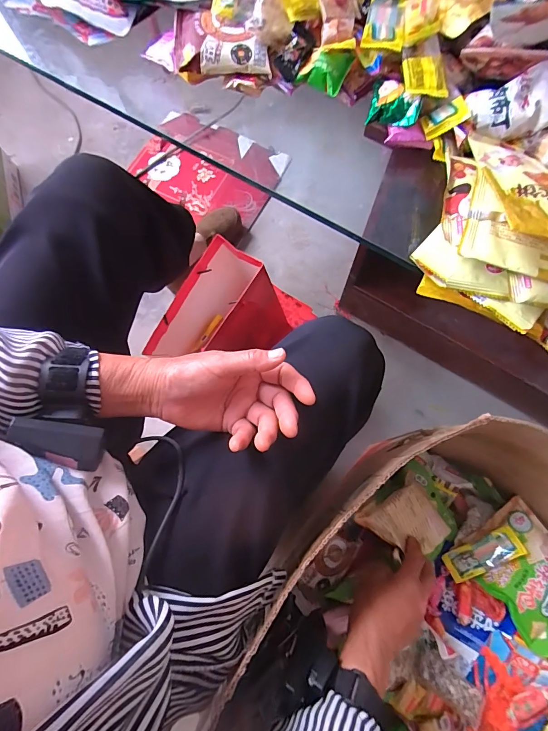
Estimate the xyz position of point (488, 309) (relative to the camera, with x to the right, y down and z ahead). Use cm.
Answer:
(17.7, -4.6, 29.8)

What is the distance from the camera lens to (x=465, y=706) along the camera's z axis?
0.424 metres

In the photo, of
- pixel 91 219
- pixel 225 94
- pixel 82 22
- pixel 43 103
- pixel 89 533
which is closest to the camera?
pixel 89 533

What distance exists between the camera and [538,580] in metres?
0.457

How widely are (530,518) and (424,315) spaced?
35.9 centimetres

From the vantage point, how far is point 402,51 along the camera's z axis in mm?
344

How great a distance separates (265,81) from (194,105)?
2.573ft

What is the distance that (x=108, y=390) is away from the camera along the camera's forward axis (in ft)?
1.007

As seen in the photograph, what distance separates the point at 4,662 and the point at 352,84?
50.8 cm

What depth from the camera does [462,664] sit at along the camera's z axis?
457mm

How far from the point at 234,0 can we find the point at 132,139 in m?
0.865

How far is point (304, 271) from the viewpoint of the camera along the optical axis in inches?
34.15

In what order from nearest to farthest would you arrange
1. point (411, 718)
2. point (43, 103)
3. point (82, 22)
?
1. point (82, 22)
2. point (411, 718)
3. point (43, 103)

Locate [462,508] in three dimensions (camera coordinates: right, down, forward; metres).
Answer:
(0.291, 0.221, 0.558)

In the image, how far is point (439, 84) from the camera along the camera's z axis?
13.17 inches

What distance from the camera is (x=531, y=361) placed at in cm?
64.0

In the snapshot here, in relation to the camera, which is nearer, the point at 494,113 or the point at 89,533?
the point at 89,533

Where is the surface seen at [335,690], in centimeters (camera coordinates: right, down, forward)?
(5.4, 28.5, 31.6)

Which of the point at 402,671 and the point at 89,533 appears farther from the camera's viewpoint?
the point at 402,671

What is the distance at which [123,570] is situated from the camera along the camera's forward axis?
0.922 feet

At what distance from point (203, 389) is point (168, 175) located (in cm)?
89.1

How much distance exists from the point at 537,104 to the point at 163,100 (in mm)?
1011
